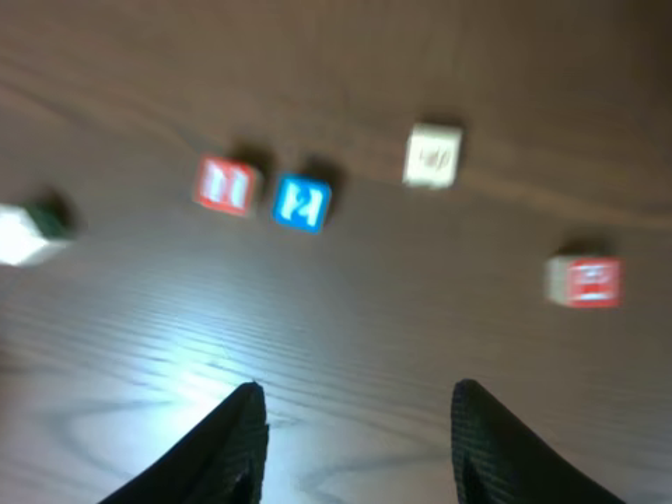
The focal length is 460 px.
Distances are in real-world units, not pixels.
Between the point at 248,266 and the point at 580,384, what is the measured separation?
9.81 inches

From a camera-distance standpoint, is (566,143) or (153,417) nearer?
(566,143)

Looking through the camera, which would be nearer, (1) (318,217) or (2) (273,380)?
(1) (318,217)

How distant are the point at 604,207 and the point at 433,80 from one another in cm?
14.6

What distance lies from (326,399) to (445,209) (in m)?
0.159

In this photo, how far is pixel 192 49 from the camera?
12.19 inches

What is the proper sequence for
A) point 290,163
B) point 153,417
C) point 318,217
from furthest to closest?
1. point 153,417
2. point 290,163
3. point 318,217

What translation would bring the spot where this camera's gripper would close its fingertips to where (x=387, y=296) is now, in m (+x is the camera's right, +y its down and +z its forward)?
(0.033, -0.004, 0.222)

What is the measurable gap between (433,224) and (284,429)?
0.594ft

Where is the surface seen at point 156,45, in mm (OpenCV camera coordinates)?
(-122, -140, 311)

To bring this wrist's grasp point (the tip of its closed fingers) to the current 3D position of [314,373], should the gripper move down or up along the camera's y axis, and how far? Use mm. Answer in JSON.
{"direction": "down", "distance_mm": 52}

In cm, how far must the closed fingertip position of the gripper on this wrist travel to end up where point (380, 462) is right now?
26.4

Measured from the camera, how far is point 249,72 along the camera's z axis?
309mm

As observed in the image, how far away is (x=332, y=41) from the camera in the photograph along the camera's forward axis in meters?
0.304

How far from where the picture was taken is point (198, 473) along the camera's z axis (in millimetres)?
63

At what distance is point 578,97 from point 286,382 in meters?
0.282

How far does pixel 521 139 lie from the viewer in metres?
0.303

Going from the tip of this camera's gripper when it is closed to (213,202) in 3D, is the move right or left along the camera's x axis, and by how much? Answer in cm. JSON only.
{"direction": "left", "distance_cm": 8.0}

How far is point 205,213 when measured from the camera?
0.319 meters

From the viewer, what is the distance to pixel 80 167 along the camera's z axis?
1.054ft

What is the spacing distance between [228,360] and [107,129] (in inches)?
7.16

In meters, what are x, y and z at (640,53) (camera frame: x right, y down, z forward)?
(0.204, -0.133, 0.293)

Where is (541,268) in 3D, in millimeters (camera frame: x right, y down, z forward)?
(142, 11, 309)

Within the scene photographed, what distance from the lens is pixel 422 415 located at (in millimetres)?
324

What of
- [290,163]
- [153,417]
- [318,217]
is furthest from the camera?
[153,417]

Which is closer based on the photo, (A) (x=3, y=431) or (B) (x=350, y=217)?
(B) (x=350, y=217)

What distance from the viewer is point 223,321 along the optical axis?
0.325m
